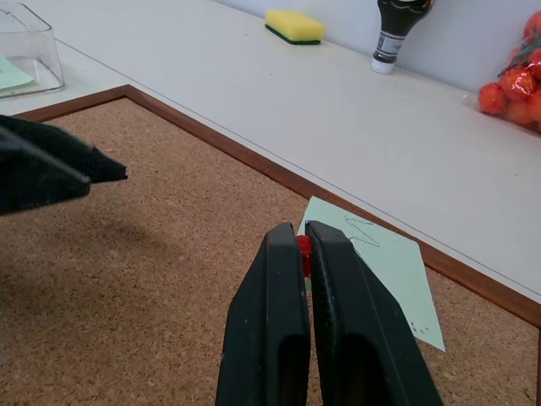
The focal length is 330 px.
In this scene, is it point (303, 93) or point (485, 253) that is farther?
point (303, 93)

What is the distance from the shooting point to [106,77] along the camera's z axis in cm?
36.7

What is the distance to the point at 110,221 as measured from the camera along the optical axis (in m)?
0.193

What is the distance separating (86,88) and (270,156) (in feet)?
0.692

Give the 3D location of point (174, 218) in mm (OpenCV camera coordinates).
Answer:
(-55, 9, 203)

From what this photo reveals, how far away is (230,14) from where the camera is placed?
669 millimetres

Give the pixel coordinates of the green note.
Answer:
(376, 266)

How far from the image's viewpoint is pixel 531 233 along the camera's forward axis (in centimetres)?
26.6

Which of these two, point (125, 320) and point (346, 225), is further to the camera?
point (346, 225)

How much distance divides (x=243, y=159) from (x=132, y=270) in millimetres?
124

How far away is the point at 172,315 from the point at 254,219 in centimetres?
8.0

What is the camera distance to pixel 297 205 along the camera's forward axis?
231 millimetres

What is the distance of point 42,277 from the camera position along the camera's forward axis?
0.523ft

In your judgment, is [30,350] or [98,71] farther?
[98,71]

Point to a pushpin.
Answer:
[304,246]

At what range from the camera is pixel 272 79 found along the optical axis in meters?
0.432

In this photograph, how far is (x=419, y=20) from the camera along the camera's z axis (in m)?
0.483

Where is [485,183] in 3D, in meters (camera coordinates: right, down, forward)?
(0.213, -0.020, 0.316)
